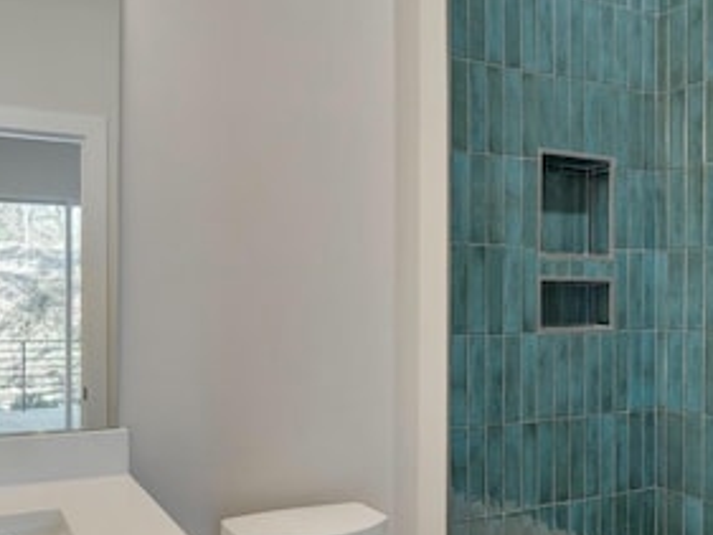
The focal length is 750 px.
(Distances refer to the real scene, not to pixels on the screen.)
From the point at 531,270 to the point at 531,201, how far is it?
189mm

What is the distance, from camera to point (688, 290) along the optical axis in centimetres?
227

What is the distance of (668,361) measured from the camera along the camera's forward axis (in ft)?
7.59

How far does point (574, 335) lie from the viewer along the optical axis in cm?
220

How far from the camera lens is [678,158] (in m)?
2.32

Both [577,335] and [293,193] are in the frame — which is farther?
[577,335]

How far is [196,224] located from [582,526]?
4.64 ft

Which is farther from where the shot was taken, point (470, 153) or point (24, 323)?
point (470, 153)

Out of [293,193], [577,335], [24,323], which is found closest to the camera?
[24,323]

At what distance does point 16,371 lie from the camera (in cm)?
154

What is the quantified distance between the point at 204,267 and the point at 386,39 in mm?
796

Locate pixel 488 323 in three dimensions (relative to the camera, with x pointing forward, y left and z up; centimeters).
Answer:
(204, -35, -16)

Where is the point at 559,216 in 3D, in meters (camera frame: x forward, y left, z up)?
(2.24, -0.58, 0.14)

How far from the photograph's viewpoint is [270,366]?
1805mm

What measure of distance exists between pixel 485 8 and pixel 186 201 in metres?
0.98

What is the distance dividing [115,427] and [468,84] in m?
1.26

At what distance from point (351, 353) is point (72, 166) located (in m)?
0.82

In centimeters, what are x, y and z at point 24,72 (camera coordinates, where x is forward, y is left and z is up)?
(158, 72, 42)

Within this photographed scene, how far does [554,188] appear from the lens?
7.38 feet

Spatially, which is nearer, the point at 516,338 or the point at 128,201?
the point at 128,201

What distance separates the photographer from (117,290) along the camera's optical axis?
1.62 m

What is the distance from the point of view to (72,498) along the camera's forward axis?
141cm

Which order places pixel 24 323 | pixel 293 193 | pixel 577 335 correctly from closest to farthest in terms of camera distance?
1. pixel 24 323
2. pixel 293 193
3. pixel 577 335
